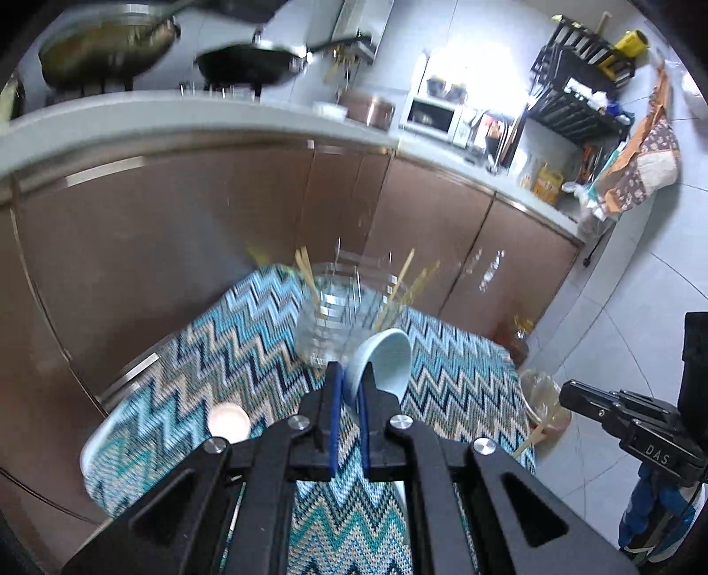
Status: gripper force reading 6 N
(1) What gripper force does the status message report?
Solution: 6 N
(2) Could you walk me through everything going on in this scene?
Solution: A dark two-fingered gripper reaches over a surface covered with a zigzag-patterned cloth in teal, white and dark tones, holding a pale, rounded utensil in front of a clear container with sticks in it. Behind it, a kitchen counter with brown cabinet doors carries pans and a pot, with a black rack on the tiled wall to the right. Another black gripper marked DAS is visible at the right edge, near a blue and white glove.
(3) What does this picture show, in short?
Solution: It shows a black gripper holding a pale utensil above a zigzag-patterned cloth in a kitchen with brown cabinets.
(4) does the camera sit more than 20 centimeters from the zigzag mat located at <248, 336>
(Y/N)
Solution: Y
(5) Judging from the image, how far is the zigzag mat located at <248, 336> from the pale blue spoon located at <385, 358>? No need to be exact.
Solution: 33 centimeters
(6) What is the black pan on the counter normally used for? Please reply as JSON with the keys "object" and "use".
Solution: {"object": "black pan", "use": "cooking or frying food"}
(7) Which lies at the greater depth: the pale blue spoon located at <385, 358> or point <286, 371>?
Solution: point <286, 371>
